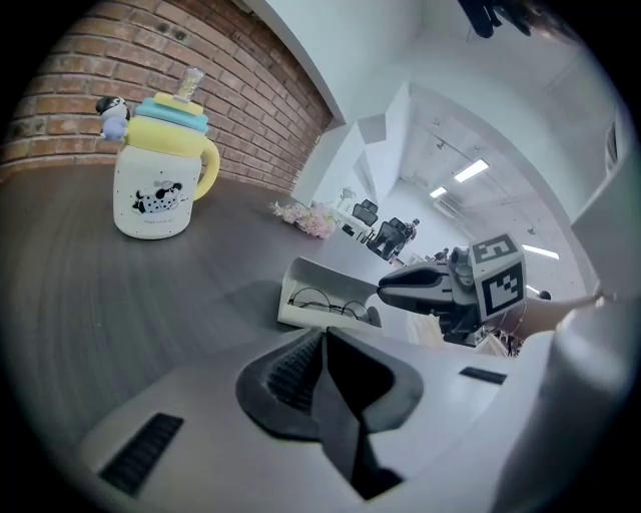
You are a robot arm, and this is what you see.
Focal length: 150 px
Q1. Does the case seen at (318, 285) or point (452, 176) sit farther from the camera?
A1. point (452, 176)

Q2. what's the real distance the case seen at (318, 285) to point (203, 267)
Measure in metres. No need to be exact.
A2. around 0.16 m

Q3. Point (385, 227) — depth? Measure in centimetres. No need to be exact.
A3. around 271 cm

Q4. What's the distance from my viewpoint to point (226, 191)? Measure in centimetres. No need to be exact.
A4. around 41 cm

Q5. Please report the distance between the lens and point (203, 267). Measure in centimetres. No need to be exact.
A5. around 16 cm

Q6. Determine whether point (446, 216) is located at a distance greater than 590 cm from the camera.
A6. no

